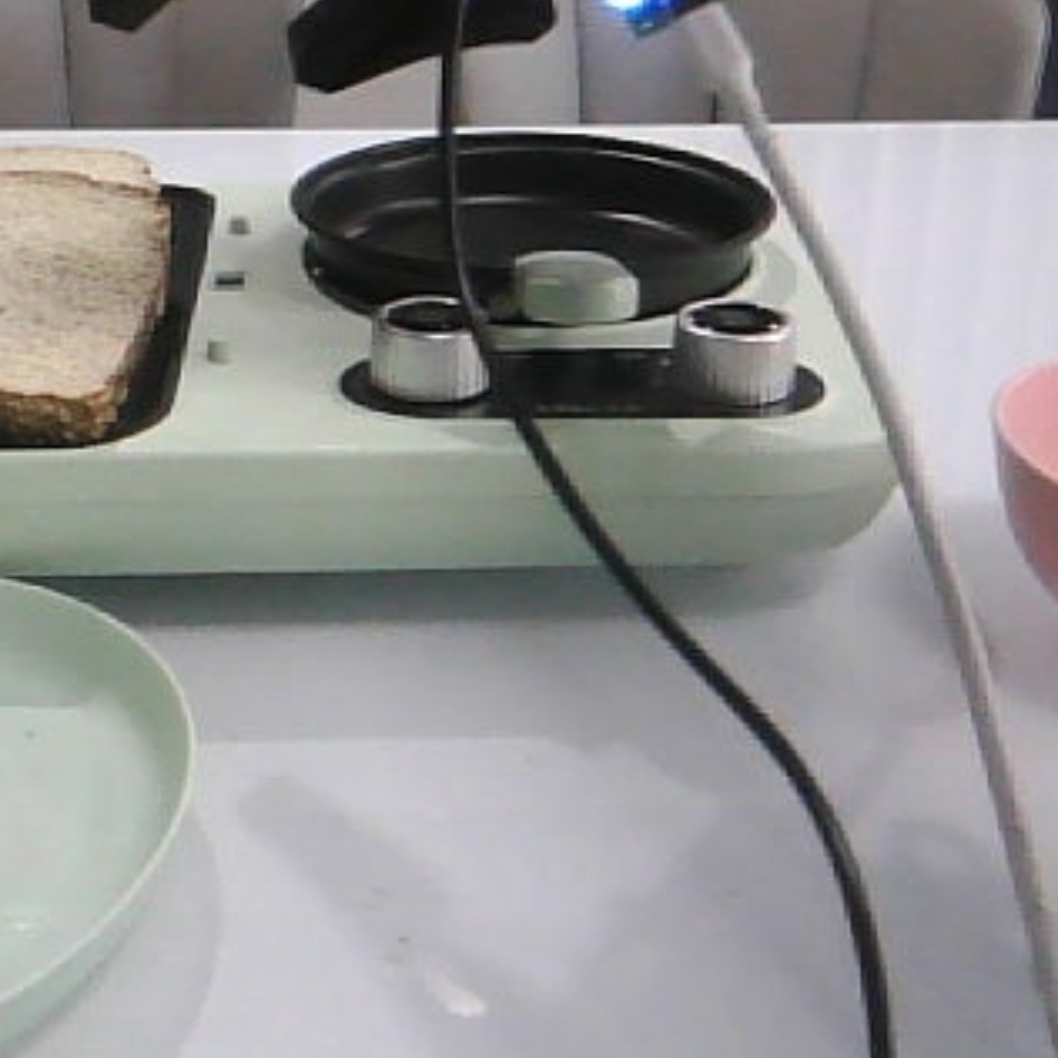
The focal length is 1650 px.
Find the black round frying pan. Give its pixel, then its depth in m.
(467, 209), 0.640 m
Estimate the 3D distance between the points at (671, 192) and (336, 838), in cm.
32.4
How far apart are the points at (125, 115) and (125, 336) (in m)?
1.43
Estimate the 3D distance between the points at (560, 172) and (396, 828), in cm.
33.1
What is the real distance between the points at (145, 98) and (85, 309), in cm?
140.5
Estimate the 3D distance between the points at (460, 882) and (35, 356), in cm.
18.4
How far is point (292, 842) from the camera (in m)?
0.38
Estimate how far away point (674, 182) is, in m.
0.61
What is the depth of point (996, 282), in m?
0.73
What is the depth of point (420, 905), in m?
0.36
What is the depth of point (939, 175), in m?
0.89
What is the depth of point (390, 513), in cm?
42.9
